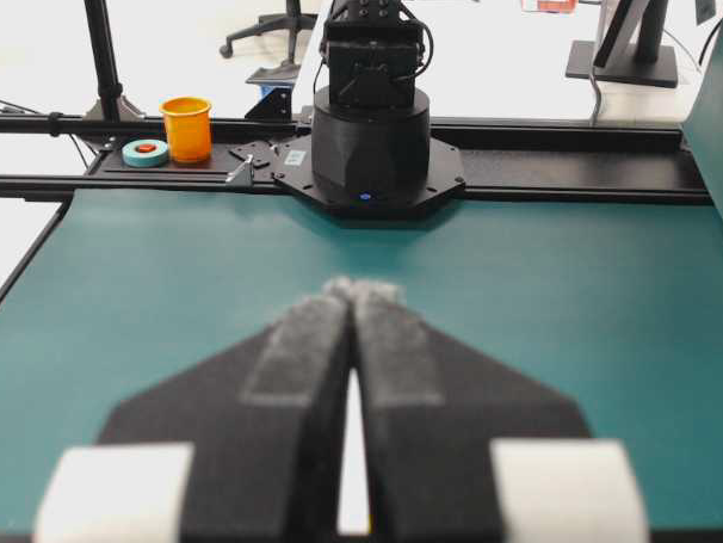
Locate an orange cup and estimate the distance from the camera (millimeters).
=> (186, 128), 880mm
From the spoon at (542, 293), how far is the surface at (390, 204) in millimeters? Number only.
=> No spoon visible
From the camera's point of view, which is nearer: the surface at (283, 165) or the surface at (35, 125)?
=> surface at (283, 165)
